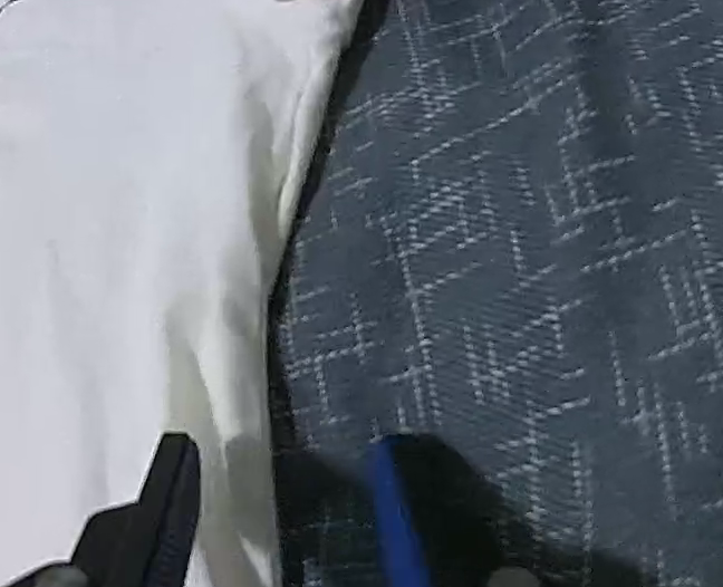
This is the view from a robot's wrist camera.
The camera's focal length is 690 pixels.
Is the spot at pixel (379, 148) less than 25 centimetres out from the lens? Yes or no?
Yes.
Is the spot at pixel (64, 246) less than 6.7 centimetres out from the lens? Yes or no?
No.
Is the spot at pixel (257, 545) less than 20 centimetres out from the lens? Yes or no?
Yes.
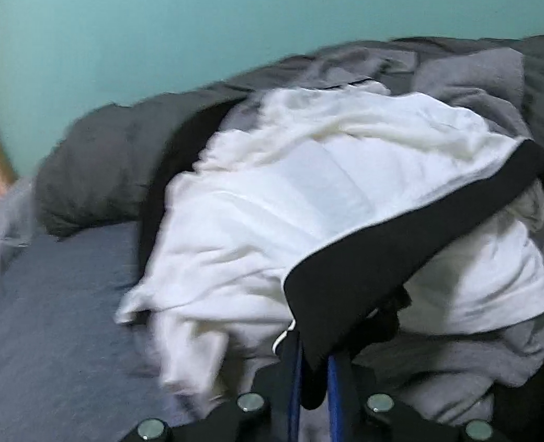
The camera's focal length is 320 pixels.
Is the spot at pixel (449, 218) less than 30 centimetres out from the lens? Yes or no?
Yes.
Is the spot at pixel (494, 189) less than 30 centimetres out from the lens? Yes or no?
Yes.
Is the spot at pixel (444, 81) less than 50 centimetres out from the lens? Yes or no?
Yes.
